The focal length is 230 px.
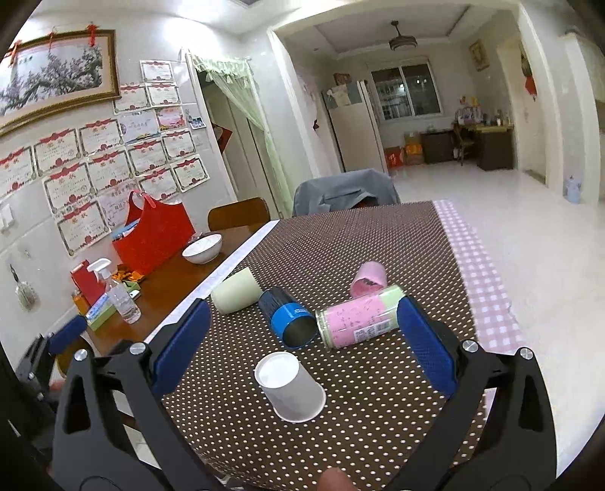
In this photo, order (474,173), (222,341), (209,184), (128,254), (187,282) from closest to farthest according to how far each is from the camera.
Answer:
(222,341), (187,282), (128,254), (209,184), (474,173)

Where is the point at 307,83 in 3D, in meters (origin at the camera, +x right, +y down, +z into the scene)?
(0.054, -2.064, 2.726)

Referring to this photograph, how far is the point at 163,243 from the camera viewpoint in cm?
96.0

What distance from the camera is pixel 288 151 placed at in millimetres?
2430

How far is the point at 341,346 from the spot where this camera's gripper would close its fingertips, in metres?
0.219

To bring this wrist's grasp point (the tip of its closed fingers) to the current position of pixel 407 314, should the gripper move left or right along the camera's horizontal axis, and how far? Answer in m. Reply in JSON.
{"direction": "right", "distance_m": 0.048}

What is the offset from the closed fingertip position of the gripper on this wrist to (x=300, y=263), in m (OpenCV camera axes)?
(-0.010, 0.040, 0.468)

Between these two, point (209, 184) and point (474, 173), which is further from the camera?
point (474, 173)

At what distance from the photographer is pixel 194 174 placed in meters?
1.429

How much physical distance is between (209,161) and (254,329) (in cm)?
148.7

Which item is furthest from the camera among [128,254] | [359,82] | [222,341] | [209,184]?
[359,82]

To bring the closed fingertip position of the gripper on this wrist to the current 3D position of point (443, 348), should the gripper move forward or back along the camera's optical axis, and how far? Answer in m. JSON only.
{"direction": "back", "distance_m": 0.063}

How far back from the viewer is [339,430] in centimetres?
20.0

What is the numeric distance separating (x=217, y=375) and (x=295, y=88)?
8.650 ft

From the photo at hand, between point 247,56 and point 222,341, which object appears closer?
point 222,341

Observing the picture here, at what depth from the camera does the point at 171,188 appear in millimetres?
1245

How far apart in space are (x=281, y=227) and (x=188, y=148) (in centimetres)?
102.4

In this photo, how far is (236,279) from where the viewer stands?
18.36 inches

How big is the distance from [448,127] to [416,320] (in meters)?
5.194

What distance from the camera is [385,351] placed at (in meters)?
0.291

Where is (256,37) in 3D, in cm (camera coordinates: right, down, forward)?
(-53.5, -222.9, 191.8)

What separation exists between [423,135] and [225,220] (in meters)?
4.138

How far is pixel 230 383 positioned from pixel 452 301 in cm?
38.1

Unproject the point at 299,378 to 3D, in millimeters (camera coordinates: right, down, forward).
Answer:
(-4, 155, 216)

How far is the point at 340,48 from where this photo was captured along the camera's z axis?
3342mm

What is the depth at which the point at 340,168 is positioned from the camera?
359.6 centimetres

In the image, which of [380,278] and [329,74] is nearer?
[380,278]
